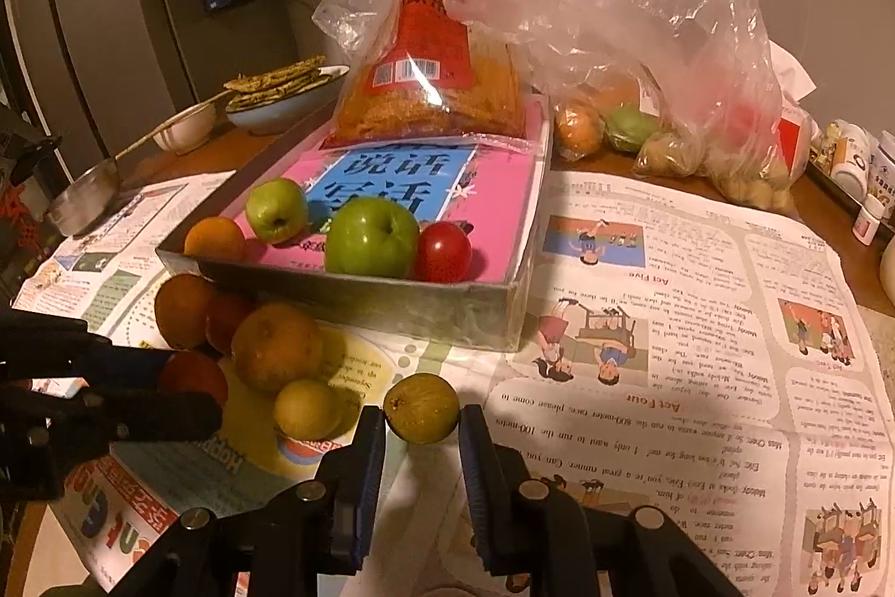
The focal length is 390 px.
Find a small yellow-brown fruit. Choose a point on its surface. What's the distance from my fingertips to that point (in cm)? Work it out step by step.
Where the fingertips would meet: pixel (427, 423), depth ≈ 12.9 cm
Small yellow-brown fruit: pixel (421, 407), depth ≈ 11.0 cm
Ahead = object depth - fingertip depth = 11.0 - 12.9 = -1.9 cm
Right of the fingertips ≈ -0.2 cm
Down from the fingertips ≈ -1.0 cm
Distance = sqrt(ahead^2 + right^2 + down^2) = sqrt((-1.9)^2 + (-0.2)^2 + (-1.0)^2) = 2.2 cm
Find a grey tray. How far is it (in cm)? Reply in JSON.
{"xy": [365, 301], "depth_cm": 16.2}
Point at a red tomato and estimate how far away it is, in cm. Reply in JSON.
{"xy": [441, 253], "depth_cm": 16.6}
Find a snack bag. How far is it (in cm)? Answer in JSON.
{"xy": [428, 79], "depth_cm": 26.6}
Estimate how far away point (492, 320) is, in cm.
14.9
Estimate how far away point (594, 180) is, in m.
0.25
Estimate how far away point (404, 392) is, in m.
0.11
